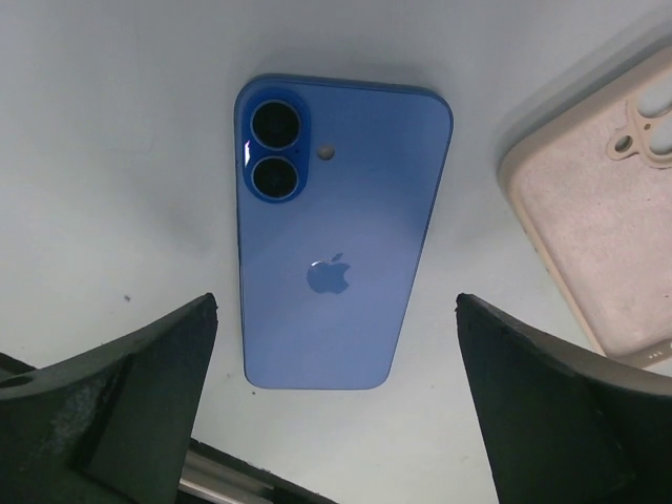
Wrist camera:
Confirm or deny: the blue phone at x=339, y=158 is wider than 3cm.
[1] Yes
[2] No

[1]

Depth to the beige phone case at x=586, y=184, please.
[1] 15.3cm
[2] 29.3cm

[1]

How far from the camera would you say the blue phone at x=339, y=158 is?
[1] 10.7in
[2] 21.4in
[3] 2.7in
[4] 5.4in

[4]

